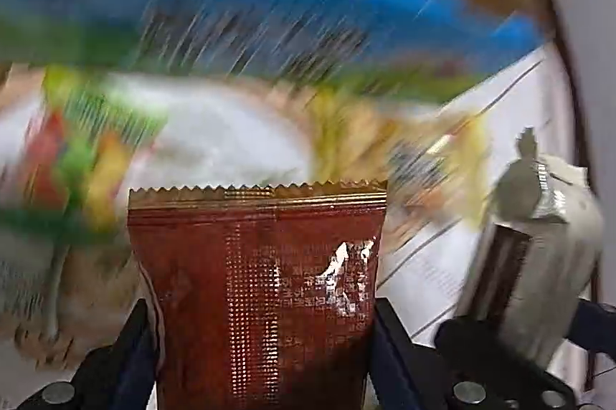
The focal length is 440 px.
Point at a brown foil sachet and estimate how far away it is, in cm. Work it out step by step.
Location: (257, 329)
Edges: (160, 336), (370, 329)
Size in pixels = √((370 − 160)² + (336 − 329)²) = 210 px
Actual size ≈ 5.3 cm
Depth = focal length × actual size ÷ size in pixels = 440 × 5.3 ÷ 210 = 11.1 cm
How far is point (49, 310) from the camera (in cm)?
21.7
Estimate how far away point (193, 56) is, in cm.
21.8
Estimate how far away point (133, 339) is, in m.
0.099
